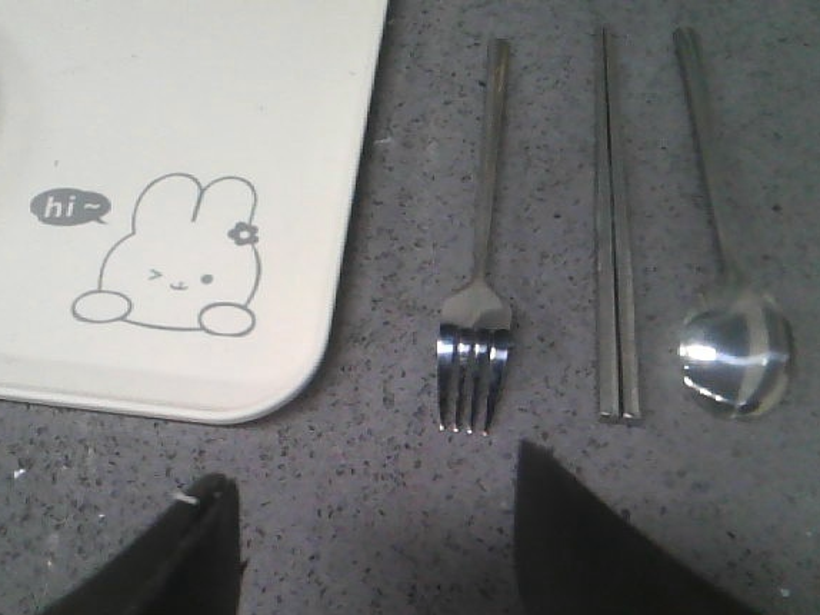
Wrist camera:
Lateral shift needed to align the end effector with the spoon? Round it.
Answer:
It comes to 5 inches right.
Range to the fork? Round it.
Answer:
Maybe 10 inches.
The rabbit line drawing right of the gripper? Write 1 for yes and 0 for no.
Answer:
0
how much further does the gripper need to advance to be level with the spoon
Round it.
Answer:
5 inches ahead.
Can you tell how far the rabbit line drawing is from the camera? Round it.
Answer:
Roughly 10 inches.
